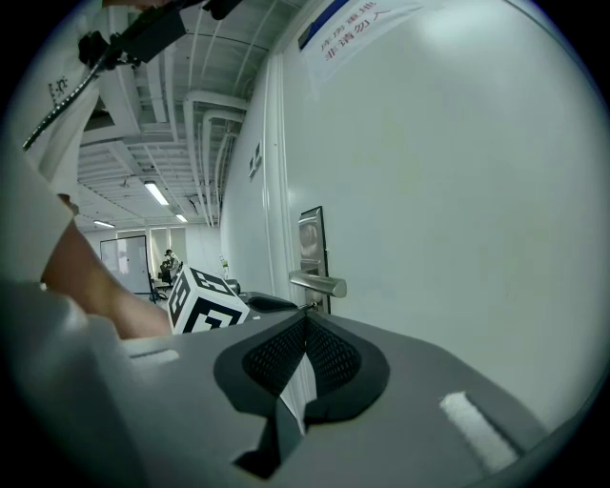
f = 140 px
For the log: distance between the handle located at (319, 284) and the point at (211, 257)? Approx. 194.1 inches.
For the log: distance between the point at (191, 209) and the point at (396, 122)? Approx. 176.9 inches.
For the log: distance between the point at (262, 277) and the point at (398, 242)? Approx. 21.6 inches.
For the log: distance between the point at (269, 249) and the point at (202, 318)? Approx. 12.0 inches.
Please tell me whether the handle located at (319, 284) or the point at (398, 242) is farther from the camera. The handle located at (319, 284).
At what distance from the camera does the point at (269, 249) appear? Approx. 16.6 inches.
